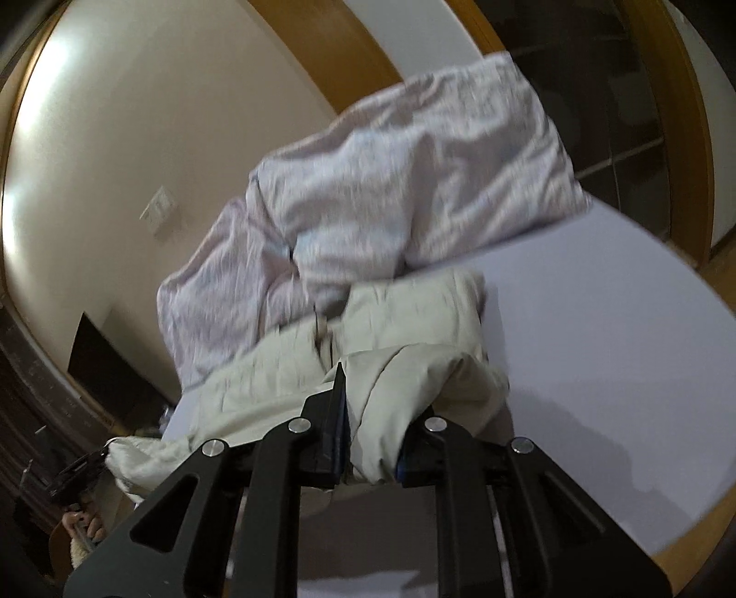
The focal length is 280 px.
Determine whether the surface at (428, 470) or the surface at (541, 121) is closer to the camera. the surface at (428, 470)
Going by depth from the camera, is the surface at (605, 275) the nearer one relative to the sheet seen at (491, 176)? yes
what is distance of the surface at (384, 475) to the camera 72 mm
need distance the surface at (344, 303) to the sheet seen at (491, 176) 366 mm
Between the surface at (559, 412) and the surface at (384, 475), what's the distance? 231 mm
The surface at (504, 370) is how far from the camera? 282 mm
Does the camera see the surface at (559, 412) from a shorter distance than the surface at (344, 303)? yes
The surface at (541, 121) and the surface at (605, 275): distance? 320 mm
